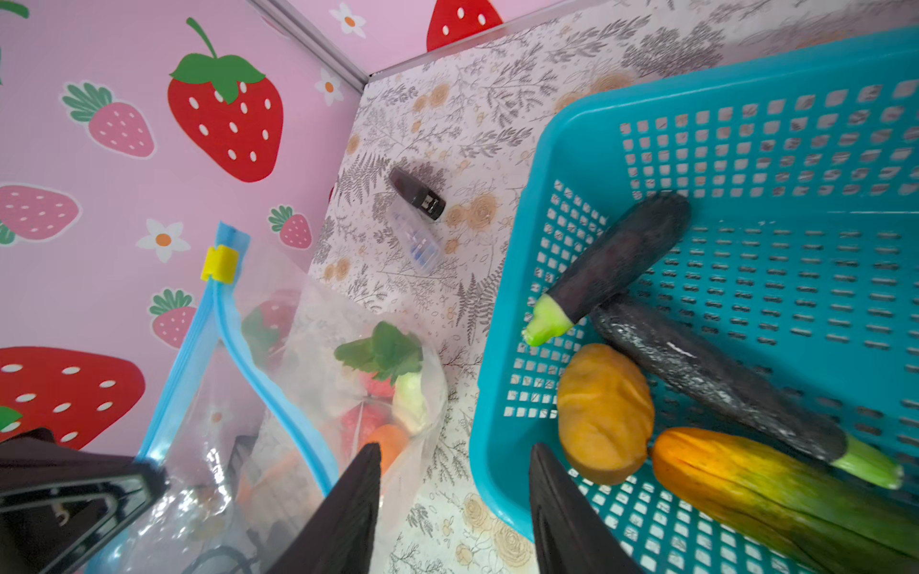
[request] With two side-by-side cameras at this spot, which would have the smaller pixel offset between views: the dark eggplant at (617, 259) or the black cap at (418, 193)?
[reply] the black cap
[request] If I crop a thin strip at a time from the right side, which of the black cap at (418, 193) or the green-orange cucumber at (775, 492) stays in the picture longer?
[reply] the black cap
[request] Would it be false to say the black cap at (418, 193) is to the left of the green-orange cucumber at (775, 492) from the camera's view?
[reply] no
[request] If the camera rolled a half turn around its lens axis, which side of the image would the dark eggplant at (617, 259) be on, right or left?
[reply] left
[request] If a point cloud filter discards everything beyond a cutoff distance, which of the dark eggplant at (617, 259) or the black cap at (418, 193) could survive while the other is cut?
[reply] the dark eggplant
